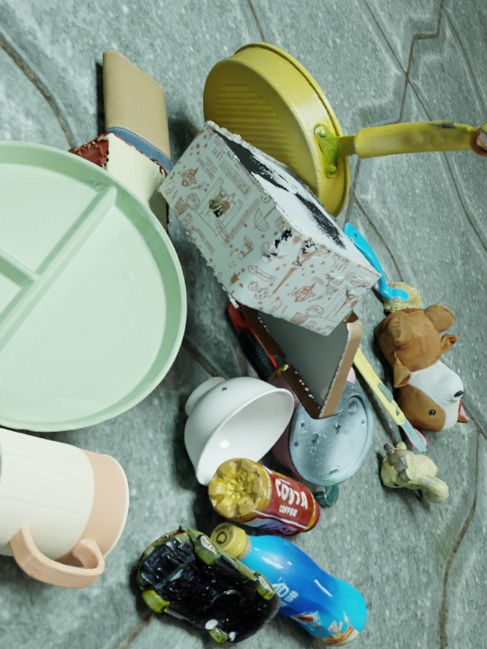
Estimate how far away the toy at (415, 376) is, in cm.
119.6
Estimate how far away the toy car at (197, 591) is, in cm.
71.7
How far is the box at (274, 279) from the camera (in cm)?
76.3
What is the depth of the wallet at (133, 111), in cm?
82.4
